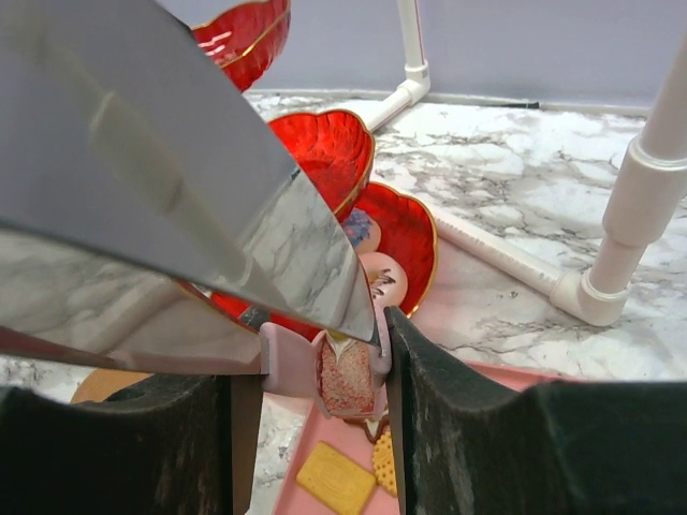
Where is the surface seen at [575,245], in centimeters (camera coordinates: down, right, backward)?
(-1.5, 21.9, -40.0)

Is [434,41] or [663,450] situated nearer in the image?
[663,450]

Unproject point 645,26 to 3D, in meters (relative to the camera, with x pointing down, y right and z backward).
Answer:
(-0.253, 0.322, -0.448)

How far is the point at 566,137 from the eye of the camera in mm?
494

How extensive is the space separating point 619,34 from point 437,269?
13.45 inches

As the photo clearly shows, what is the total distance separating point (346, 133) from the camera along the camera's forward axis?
0.363 metres

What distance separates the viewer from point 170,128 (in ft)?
0.197

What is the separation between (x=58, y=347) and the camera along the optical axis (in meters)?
0.056

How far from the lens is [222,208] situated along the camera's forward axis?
6.9 cm

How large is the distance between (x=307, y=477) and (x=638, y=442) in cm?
32.8

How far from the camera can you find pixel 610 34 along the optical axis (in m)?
0.469

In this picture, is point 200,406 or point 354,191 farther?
point 354,191

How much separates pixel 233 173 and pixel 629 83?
58.9 cm

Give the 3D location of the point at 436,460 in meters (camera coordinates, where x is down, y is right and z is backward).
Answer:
(0.035, 0.016, -0.074)

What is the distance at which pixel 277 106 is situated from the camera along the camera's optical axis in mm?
720

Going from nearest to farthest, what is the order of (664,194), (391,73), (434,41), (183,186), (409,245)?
(183,186)
(664,194)
(409,245)
(434,41)
(391,73)

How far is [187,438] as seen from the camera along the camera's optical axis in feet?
0.234

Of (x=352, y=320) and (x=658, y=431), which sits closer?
(x=658, y=431)

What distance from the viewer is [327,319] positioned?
0.097 metres

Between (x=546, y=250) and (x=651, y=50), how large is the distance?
27.3 cm

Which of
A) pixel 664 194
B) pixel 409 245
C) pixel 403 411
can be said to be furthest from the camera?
pixel 409 245

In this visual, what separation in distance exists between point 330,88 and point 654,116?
23.17 inches

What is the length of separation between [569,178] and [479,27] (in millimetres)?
234
